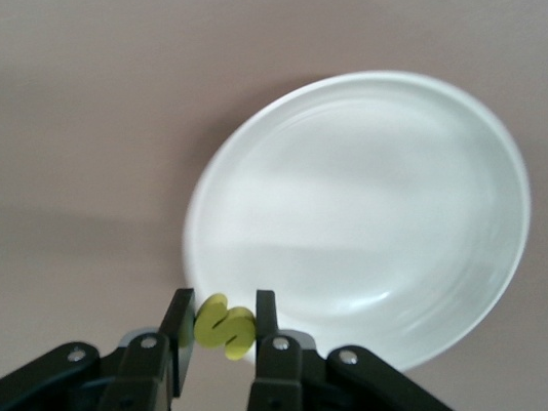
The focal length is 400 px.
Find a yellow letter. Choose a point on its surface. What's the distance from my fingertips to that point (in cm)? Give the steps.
Where the fingertips would meet: pixel (226, 314), depth: about 16.4 cm
Yellow letter: pixel (217, 327), depth: about 15.1 cm
Ahead = object depth - fingertip depth = 15.1 - 16.4 = -1.3 cm
Right of the fingertips: about -0.3 cm
Down from the fingertips: about 0.1 cm
Total distance = sqrt(ahead^2 + right^2 + down^2) = sqrt((-1.3)^2 + (-0.3)^2 + 0.1^2) = 1.3 cm
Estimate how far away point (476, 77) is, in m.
0.226
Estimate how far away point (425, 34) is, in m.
0.218
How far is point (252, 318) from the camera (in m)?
0.154
